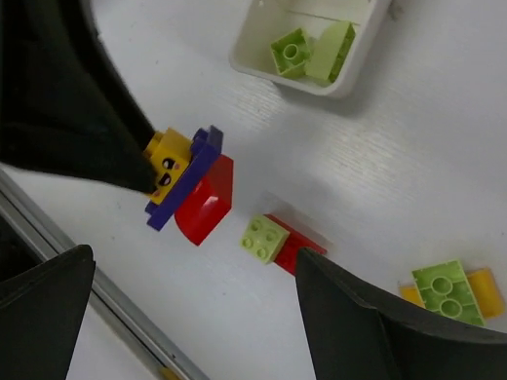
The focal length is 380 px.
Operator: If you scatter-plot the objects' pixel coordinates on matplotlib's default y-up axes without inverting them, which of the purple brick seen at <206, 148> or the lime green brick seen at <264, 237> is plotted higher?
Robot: the lime green brick
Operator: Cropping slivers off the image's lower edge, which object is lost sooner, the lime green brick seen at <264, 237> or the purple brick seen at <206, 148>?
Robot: the lime green brick
